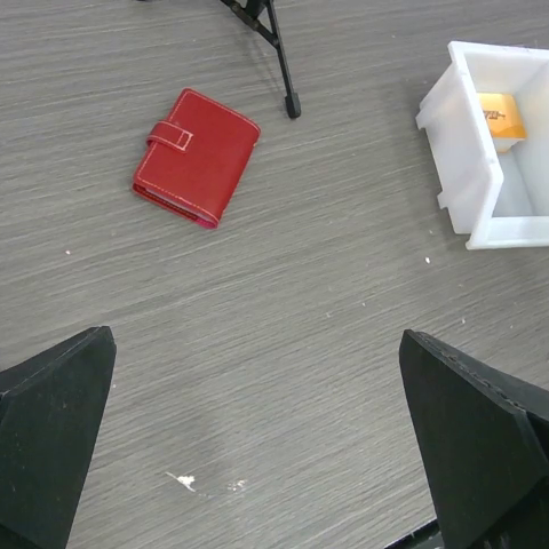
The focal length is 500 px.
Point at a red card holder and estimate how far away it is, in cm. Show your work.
Location: (201, 142)
Endpoints: (150, 135), (240, 178)
Apparent size = sqrt((240 - 150)^2 + (178 - 135)^2) = 100 px
Physical size ≈ 8.0 cm
Distance = focal length * physical size / apparent size = 500 * 8.0 / 100 = 40.0 cm
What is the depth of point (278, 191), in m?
0.43
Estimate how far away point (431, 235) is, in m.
0.46
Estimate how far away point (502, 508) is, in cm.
8.7
